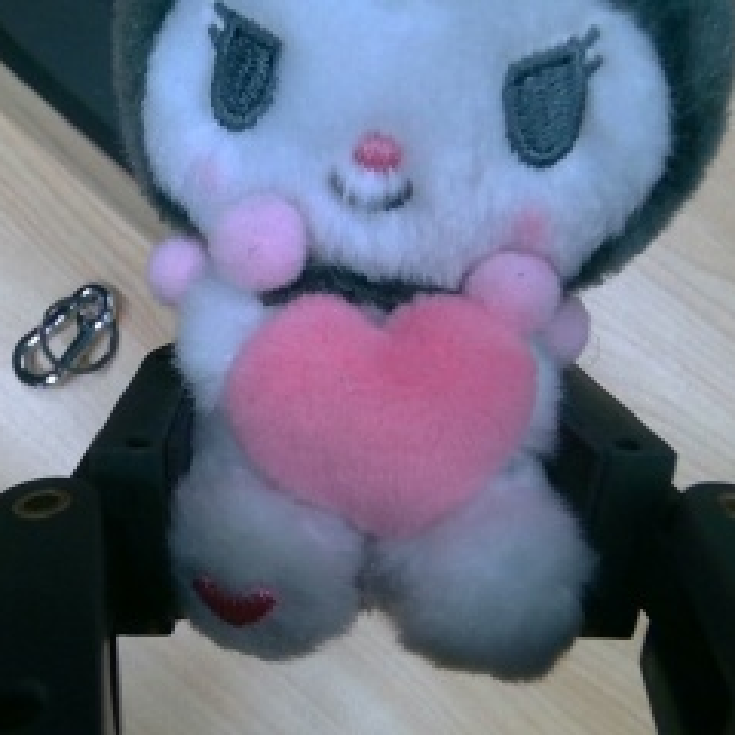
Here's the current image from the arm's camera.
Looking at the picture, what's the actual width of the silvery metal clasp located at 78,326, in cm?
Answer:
approx. 2.8 cm
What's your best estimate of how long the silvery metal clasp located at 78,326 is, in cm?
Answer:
approx. 4.5 cm
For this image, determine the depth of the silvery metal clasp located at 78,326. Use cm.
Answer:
approx. 25.7 cm
